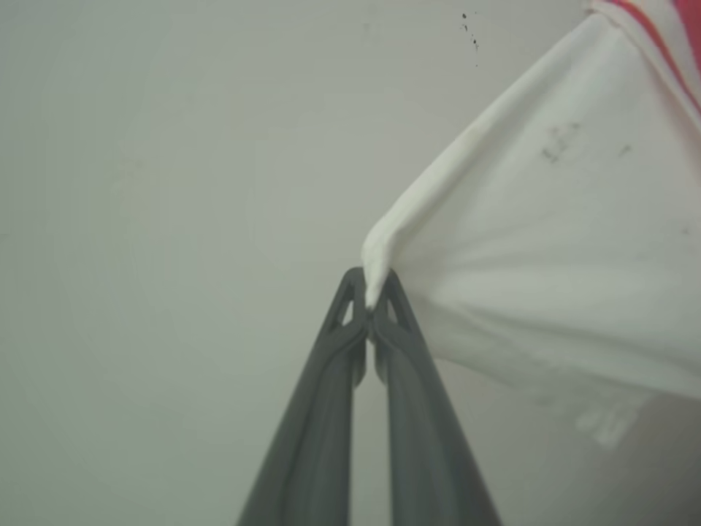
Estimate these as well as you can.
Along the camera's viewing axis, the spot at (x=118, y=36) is 35.1 centimetres out.
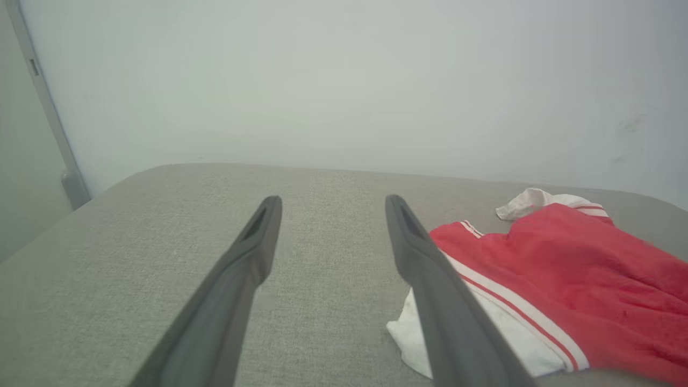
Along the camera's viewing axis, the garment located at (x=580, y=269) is 24.7 centimetres out.
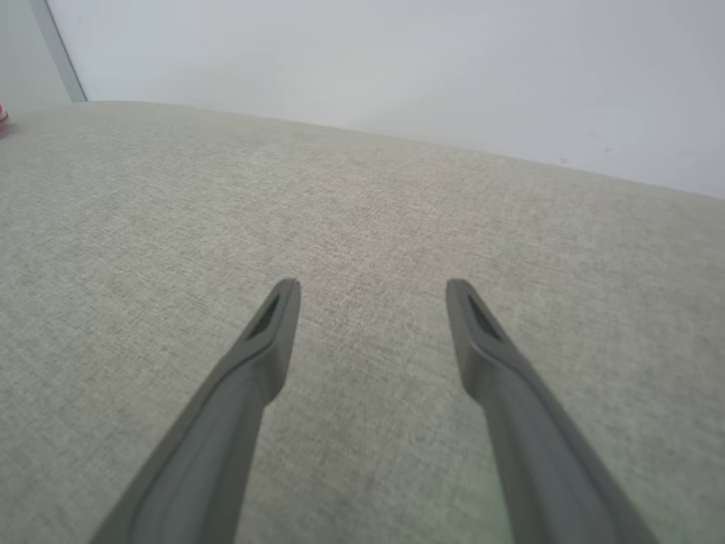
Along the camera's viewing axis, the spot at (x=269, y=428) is 10.5 centimetres out.
